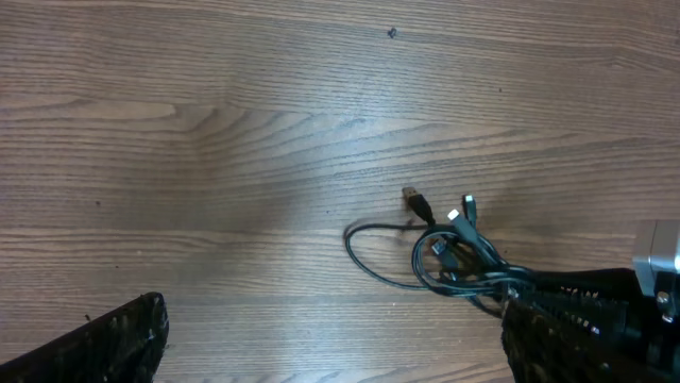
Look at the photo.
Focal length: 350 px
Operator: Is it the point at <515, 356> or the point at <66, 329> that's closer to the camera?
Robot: point at <515, 356>
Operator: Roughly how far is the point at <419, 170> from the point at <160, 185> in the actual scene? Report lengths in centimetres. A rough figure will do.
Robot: 27
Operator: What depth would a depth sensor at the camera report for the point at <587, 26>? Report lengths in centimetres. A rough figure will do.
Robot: 39
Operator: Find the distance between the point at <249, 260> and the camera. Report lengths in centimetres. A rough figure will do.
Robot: 36
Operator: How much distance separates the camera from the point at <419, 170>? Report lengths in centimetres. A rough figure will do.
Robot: 38
